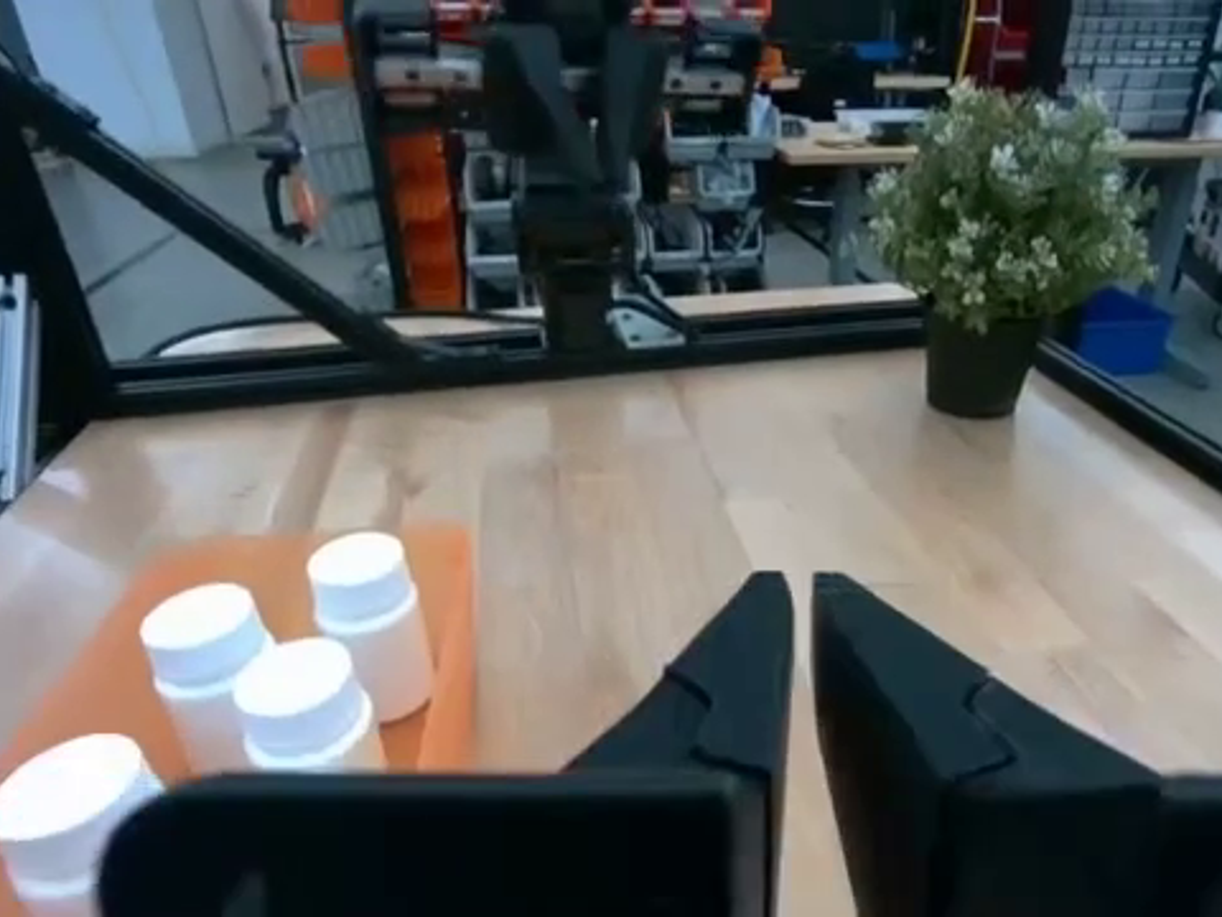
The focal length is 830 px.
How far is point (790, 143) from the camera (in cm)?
260.6
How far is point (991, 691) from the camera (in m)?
0.071
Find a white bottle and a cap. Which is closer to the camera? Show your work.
White bottle: pixel (367, 610), depth ≈ 32.1 cm
Cap: pixel (204, 632), depth ≈ 29.0 cm
Comparison: 29.0 < 32.1
Closer to the camera: cap
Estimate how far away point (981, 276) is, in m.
0.514
